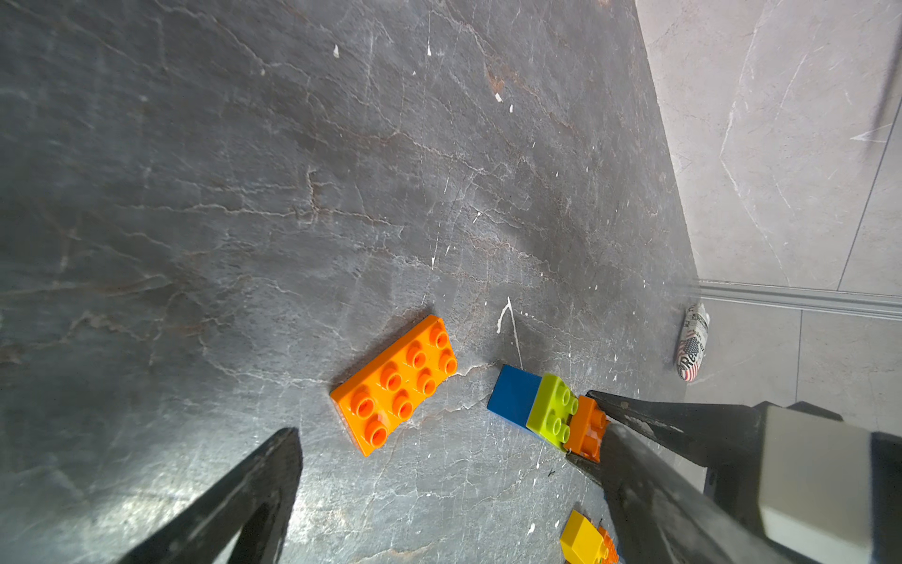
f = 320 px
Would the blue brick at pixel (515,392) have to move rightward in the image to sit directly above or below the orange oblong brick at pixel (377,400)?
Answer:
No.
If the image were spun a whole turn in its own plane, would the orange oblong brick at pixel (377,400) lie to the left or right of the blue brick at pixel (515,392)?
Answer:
Left.
